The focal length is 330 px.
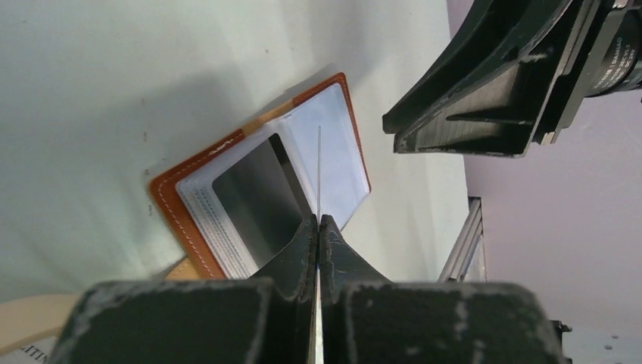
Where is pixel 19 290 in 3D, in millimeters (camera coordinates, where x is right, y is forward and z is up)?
(-101, 107, -35)

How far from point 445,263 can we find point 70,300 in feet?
1.51

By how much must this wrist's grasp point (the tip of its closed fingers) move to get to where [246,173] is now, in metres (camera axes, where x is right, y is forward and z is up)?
(-0.037, 0.016, 0.023)

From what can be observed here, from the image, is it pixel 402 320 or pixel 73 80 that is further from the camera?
pixel 73 80

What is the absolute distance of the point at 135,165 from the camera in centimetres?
13.5

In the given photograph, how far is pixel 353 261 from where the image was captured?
0.09 meters

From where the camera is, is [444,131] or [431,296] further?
[444,131]

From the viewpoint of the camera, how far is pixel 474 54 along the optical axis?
211 mm

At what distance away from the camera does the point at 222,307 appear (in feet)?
0.10

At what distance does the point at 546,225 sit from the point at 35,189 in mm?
698

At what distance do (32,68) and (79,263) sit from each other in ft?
0.23

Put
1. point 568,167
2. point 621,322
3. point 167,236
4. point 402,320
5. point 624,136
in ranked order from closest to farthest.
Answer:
point 402,320
point 167,236
point 624,136
point 568,167
point 621,322

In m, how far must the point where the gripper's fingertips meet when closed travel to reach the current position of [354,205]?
0.10

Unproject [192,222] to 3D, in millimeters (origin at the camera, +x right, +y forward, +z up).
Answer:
(-60, 151, -18)

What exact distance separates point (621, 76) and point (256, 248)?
23.4 centimetres

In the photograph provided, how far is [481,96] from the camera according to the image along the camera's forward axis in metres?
0.19

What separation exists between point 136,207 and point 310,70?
0.14m

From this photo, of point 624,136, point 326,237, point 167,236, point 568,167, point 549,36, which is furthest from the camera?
point 568,167

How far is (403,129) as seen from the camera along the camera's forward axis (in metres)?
0.20

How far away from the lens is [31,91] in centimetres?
10.8

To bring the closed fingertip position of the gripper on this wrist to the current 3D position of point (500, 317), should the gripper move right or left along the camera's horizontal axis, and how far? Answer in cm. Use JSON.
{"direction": "right", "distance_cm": 1.9}

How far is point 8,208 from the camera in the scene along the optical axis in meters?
0.10

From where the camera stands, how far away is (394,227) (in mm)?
336

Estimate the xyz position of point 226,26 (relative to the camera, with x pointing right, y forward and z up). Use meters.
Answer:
(-0.050, 0.168, 0.081)

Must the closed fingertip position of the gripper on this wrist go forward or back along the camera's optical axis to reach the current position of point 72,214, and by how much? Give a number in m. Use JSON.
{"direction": "back", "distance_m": 0.032}

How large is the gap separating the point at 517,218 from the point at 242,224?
606 millimetres

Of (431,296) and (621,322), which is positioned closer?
(431,296)
